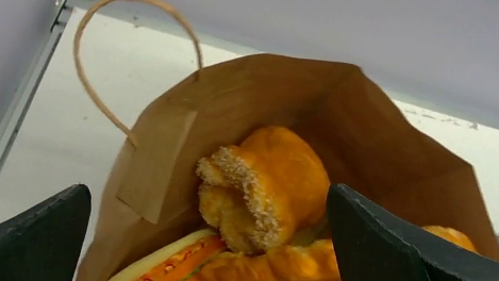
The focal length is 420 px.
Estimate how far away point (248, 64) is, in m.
0.328
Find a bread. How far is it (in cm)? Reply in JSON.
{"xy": [264, 188], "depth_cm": 35.1}
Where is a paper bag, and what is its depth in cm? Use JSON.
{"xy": [370, 149], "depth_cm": 37.9}
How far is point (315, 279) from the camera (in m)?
0.305
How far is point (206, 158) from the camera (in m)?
0.405
